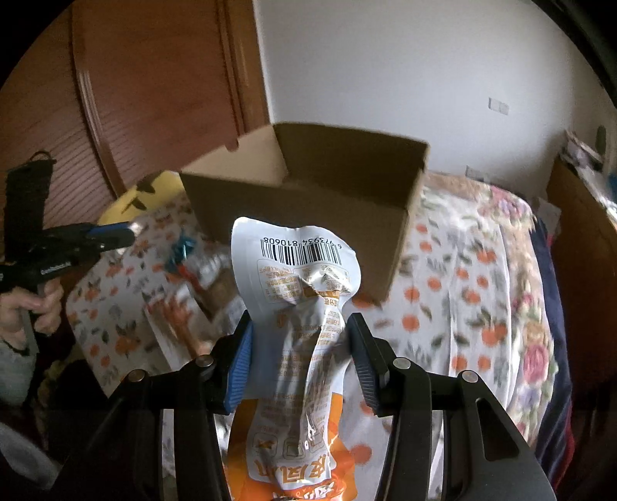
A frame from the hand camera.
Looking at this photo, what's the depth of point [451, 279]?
27.1 centimeters
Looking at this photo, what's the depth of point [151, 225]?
43.1 centimeters
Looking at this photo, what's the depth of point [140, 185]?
60.6 centimeters
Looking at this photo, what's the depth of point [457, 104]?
118.3 centimeters
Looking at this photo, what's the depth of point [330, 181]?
45.2 centimeters
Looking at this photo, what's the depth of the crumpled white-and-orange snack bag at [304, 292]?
10.9 centimeters
